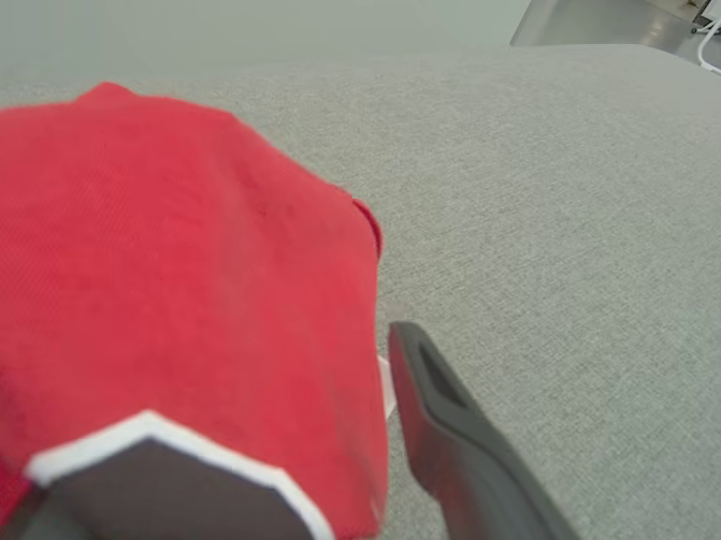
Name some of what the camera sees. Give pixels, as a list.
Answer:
- seat [653,282]

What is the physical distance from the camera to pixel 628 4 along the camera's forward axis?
3.204 m

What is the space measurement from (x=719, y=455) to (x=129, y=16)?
1.740ft

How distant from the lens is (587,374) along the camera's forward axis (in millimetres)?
210

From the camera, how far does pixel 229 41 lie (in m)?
0.548

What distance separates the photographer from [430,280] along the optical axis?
21.8 centimetres

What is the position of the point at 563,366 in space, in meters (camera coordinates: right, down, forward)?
(0.073, 0.036, 0.209)

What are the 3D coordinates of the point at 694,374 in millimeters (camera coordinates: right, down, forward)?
(129, 41, 228)

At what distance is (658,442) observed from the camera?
7.73 inches

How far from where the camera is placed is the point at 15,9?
0.414 meters

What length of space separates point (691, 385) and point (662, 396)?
18 millimetres

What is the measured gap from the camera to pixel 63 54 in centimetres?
45.7

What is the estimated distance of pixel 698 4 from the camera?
139.36 inches
